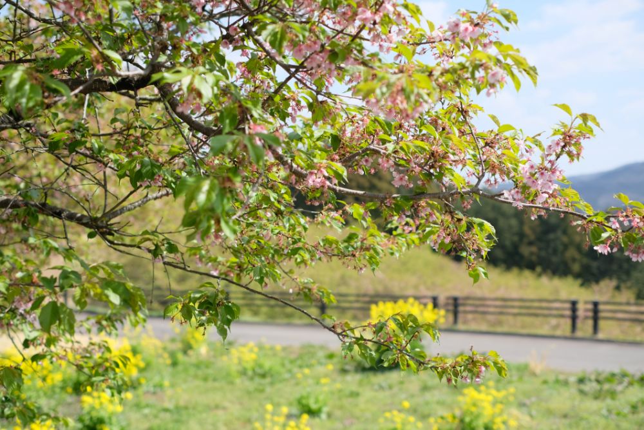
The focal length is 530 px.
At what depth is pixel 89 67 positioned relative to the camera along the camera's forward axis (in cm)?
257

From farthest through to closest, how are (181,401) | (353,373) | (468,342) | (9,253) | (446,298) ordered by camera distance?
(446,298)
(468,342)
(353,373)
(181,401)
(9,253)

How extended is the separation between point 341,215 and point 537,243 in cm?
2190

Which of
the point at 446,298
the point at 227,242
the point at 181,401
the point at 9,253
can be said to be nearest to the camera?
the point at 227,242

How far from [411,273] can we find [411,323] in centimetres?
1900

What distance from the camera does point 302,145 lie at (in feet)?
8.14

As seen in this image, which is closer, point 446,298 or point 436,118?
point 436,118

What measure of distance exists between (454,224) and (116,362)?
105 inches

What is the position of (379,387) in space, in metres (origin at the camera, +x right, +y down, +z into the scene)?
(0.94, 2.80, 8.59)

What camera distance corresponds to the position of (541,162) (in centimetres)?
252

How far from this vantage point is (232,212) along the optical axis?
2.31 meters

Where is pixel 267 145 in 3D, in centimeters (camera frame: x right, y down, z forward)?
(-20, -26, 198)

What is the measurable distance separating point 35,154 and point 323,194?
6.03 meters

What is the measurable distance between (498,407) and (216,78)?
601 centimetres

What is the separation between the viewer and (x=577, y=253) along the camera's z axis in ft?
71.0

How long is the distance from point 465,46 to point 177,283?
64.8 feet

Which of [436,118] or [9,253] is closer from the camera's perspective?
[436,118]

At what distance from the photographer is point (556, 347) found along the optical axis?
1169 centimetres

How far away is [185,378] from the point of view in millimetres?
9297

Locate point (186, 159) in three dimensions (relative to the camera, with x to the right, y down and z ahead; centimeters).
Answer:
(-74, -30, 289)

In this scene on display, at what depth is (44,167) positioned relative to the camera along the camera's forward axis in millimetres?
9039

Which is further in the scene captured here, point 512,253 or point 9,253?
point 512,253

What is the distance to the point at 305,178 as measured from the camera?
8.71 feet
